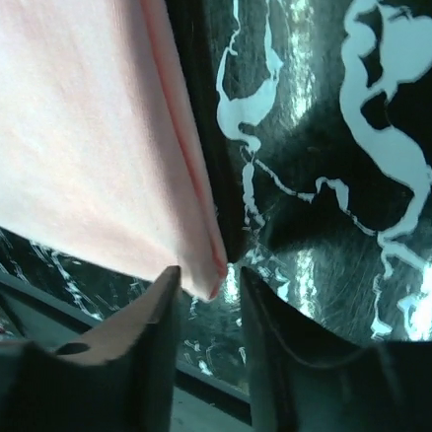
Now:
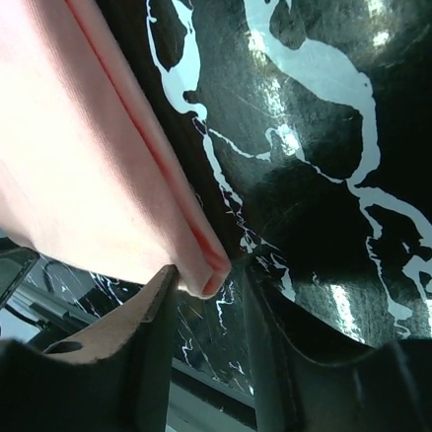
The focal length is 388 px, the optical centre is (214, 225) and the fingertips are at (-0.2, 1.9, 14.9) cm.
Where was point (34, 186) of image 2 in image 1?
[5, 156]
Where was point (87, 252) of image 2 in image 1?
[63, 234]
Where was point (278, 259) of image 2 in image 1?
[282, 273]
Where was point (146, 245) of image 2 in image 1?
[153, 245]
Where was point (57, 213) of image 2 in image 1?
[30, 188]
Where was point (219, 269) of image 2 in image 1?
[222, 274]
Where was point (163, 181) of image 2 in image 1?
[195, 198]
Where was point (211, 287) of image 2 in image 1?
[215, 291]
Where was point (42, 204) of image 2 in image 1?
[9, 174]
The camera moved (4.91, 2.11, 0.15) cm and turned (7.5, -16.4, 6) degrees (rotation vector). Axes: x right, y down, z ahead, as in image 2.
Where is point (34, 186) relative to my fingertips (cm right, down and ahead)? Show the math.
Same point in image 1: (5, 156)
Lens distortion: small
Without the rotation = (5, 156) rotated by (-7.5, 16.4, -6) degrees = (131, 226)
Disparity in x = 131 - 34 = 97 px
Pixels from centre = 131 - 214 = -83 px
Depth = (focal length * move right - pixels from centre * move ahead) / disparity = (388 * 4.91 - (-83) * 0.15) / 97 = (1905.08 - (-12.45)) / 97 = 1917.53 / 97 = 19.8 cm
Right of the camera = (x - centre x) * depth / focal length = (34 - 214) * 19.8 / 388 = -9.2 cm
Down from the camera = (y - centre y) * depth / focal length = (186 - 225) * 19.8 / 388 = -2.0 cm
From the fingertips = (right, down, depth) - fingertips = (-9.2, -2.0, 19.8) - (-0.2, 1.9, 14.9) = (-9.0, -3.9, 4.9) cm
Is that point where the fingertips would close? no
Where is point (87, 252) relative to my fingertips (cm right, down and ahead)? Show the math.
Same point in image 1: (63, 234)
Lens distortion: small
Without the rotation = (63, 234) rotated by (-7.5, 16.4, -6) degrees = (184, 293)
Disparity in x = 184 - 87 = 97 px
Pixels from centre = 184 - 214 = -30 px
Depth = (focal length * move right - pixels from centre * move ahead) / disparity = (388 * 4.91 - (-30) * 0.15) / 97 = (1905.08 - (-4.5)) / 97 = 1909.58 / 97 = 19.7 cm
Right of the camera = (x - centre x) * depth / focal length = (87 - 214) * 19.7 / 388 = -6.4 cm
Down from the camera = (y - centre y) * depth / focal length = (252 - 225) * 19.7 / 388 = 1.4 cm
From the fingertips = (right, down, depth) - fingertips = (-6.4, 1.4, 19.7) - (-0.2, 1.9, 14.9) = (-6.2, -0.5, 4.8) cm
Is that point where the fingertips would close? no
